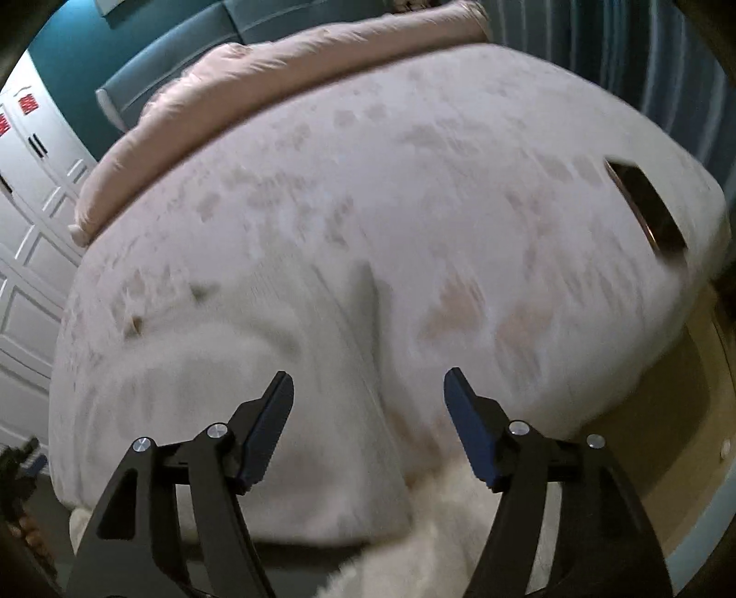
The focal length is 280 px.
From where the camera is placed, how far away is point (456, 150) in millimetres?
339

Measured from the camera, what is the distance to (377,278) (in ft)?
0.868

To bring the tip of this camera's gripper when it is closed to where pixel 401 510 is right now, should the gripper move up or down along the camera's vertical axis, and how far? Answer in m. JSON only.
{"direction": "down", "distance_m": 0.113}

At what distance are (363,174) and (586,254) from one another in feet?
0.947

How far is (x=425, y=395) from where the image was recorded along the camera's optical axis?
204mm

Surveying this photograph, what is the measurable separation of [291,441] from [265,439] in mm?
130

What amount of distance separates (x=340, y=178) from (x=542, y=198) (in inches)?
10.24

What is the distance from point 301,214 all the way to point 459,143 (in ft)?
0.796

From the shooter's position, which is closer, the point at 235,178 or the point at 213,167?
the point at 235,178

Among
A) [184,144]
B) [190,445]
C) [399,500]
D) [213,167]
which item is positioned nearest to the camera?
[190,445]

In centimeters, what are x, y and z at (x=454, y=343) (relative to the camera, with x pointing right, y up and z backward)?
(6.8, -3.5, -21.7)

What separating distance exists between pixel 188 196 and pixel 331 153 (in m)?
0.342

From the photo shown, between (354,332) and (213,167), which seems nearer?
(354,332)

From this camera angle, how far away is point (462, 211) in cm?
28.1

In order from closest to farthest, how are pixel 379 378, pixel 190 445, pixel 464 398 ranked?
pixel 190 445 → pixel 464 398 → pixel 379 378

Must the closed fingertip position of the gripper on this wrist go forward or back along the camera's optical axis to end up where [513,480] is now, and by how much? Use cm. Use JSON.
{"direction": "back", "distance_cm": 7.7}

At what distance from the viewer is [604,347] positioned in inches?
7.03

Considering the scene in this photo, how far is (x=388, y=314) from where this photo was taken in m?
0.244

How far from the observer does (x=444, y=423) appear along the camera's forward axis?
0.629 feet

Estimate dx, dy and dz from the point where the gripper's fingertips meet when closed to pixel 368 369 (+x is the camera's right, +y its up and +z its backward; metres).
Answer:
(-0.001, -0.020, -0.093)

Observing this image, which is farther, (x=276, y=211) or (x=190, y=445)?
(x=276, y=211)

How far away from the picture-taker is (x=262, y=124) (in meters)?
0.577

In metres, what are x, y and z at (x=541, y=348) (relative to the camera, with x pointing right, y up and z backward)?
(0.139, -0.039, -0.196)

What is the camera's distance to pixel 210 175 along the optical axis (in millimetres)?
508

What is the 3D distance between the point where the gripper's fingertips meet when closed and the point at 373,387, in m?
0.091

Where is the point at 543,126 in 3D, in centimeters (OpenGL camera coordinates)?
(28.8, 28.5, -33.7)

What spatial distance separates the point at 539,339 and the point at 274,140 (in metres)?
0.573
